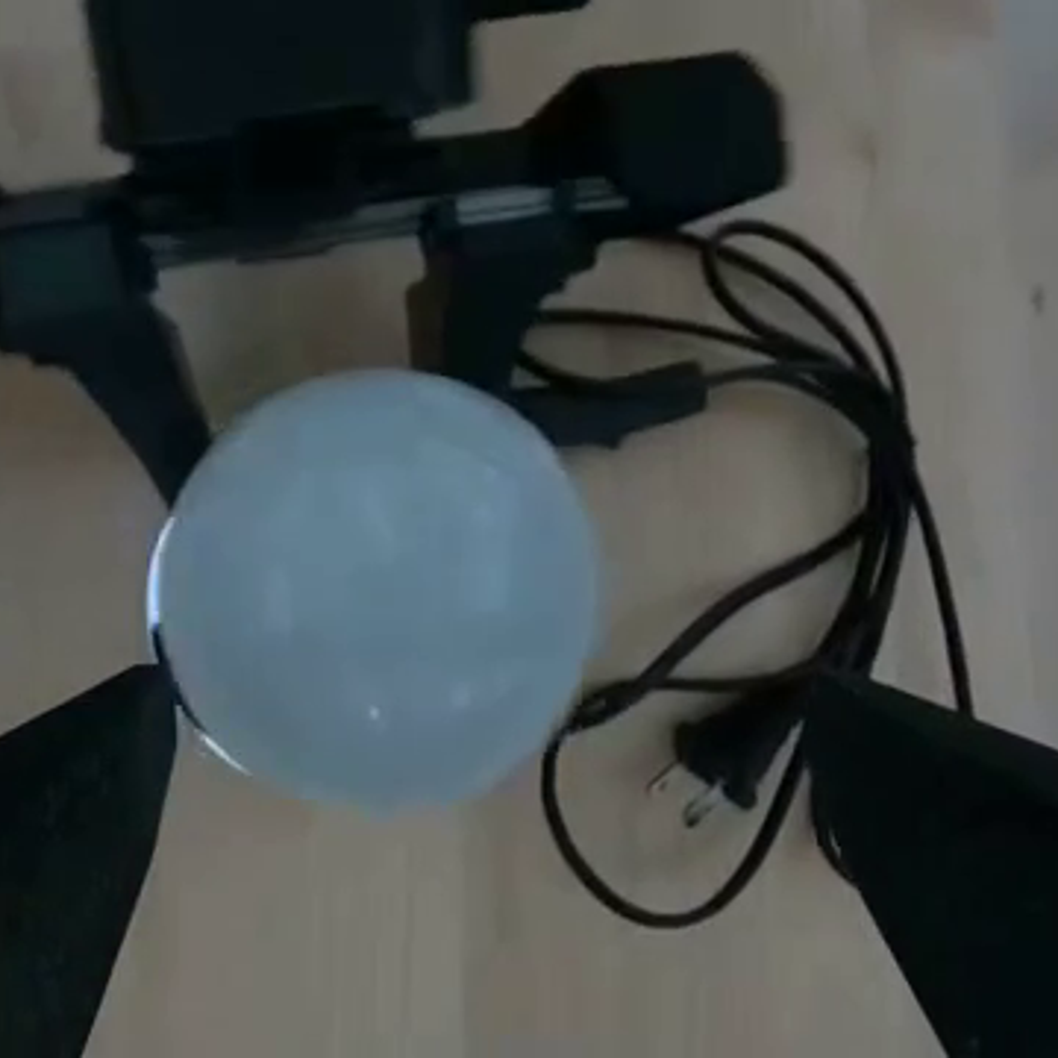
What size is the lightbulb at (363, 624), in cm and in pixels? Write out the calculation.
True size ≈ 5.5 cm
Endpoints: (292, 792), (465, 390)
Size in pixels = sqrt((465 - 292)^2 + (792 - 390)^2) = 438 px
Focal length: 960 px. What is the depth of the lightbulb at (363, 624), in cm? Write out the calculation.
Depth = focal length * true size / size in pixels = 960 * 5.5 / 438 = 12.1 cm
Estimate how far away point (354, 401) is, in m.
0.122
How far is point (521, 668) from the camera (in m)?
0.120
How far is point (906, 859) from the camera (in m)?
0.088
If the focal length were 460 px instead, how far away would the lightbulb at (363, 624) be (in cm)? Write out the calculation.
Depth = focal length * true size / size in pixels = 460 * 5.5 / 438 = 5.8 cm
